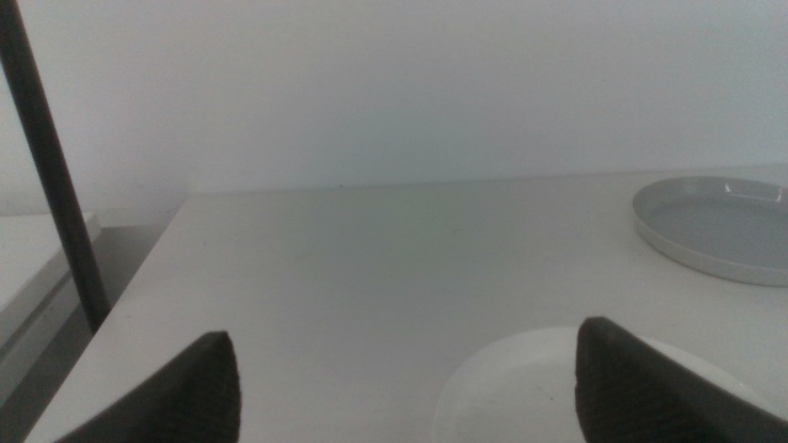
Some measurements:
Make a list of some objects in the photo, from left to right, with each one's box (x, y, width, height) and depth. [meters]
black pole: [0, 0, 110, 333]; 0.355 m
white plate: [433, 327, 343, 116]; 0.341 m
white plate: [633, 177, 155, 110]; 0.533 m

